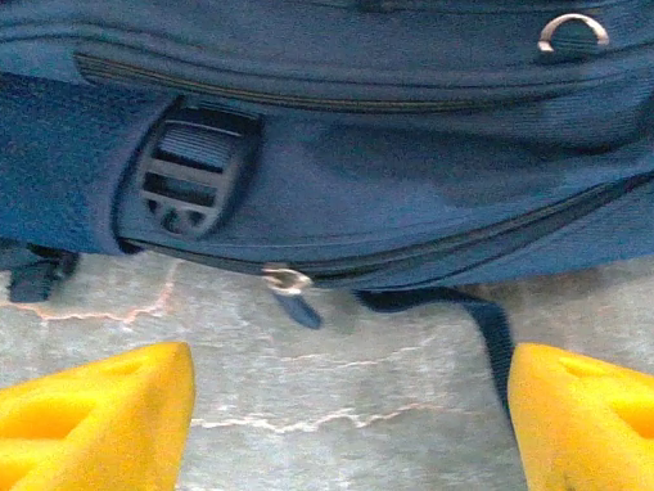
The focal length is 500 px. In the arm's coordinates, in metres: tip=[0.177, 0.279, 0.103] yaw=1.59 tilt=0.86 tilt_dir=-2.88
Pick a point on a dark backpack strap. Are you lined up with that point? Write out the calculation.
Dark backpack strap: pixel (490, 316)
Where the gripper would land if lowered vertically: (423, 370)
Error right in the image ≈ 0.024 m
Error up in the image ≈ 0.017 m
Image right, in the arm's axes = (cos(yaw), sin(yaw)) = (cos(1.59), sin(1.59)) = (-0.019, 1.000)
Image up, in the arm's axes = (-sin(yaw), cos(yaw)) = (-1.000, -0.019)
Move = error right × image right + error up × image up = 0.024 × (-0.019, 1.000) + 0.017 × (-1.000, -0.019) = (-0.017, 0.024) m
New position = tip + move = (0.177, 0.279) + (-0.017, 0.024) = (0.160, 0.303) m
Distance to move = √((-0.017)² + 0.024²) = 0.029 m
Lined up (within 0.02 m)? 0.029 ≥ 0.02, so no
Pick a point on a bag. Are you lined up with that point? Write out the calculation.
Bag: pixel (415, 86)
Where the gripper would land if lowered vertically: (423, 370)
Error right in the image ≈ 0.013 m
Error up in the image ≈ 0.063 m
Image right, in the arm's axes = (cos(yaw), sin(yaw)) = (cos(1.59), sin(1.59)) = (-0.019, 1.000)
Image up, in the arm's axes = (-sin(yaw), cos(yaw)) = (-1.000, -0.019)
Move = error right × image right + error up × image up = 0.013 × (-0.019, 1.000) + 0.063 × (-1.000, -0.019) = (-0.063, 0.012) m
New position = tip + move = (0.177, 0.279) + (-0.063, 0.012) = (0.114, 0.291) m
Distance to move = √((-0.063)² + 0.012²) = 0.064 m
Lined up (within 0.02 m)? 0.064 ≥ 0.02, so no
